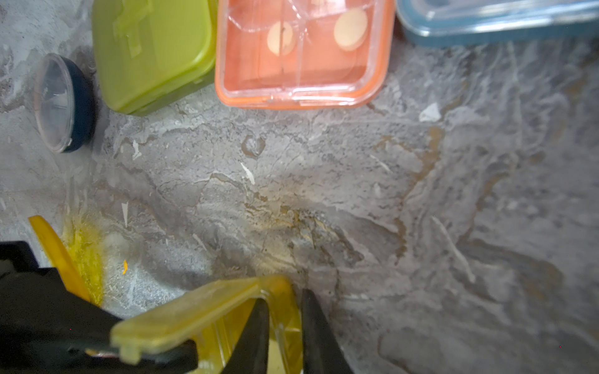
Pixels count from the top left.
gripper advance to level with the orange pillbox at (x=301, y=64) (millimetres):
27
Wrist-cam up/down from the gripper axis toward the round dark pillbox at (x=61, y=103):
up
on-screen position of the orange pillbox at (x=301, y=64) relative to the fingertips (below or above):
above
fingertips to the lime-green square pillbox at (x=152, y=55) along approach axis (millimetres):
61
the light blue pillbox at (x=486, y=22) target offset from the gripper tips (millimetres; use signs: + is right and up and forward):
[49, 98, 1]
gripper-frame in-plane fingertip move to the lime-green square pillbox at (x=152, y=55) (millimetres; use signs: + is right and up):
[-71, 95]
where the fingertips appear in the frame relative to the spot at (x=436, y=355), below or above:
above
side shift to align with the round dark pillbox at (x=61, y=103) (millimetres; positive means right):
-190
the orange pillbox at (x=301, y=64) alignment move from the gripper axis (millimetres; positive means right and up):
[4, 90]
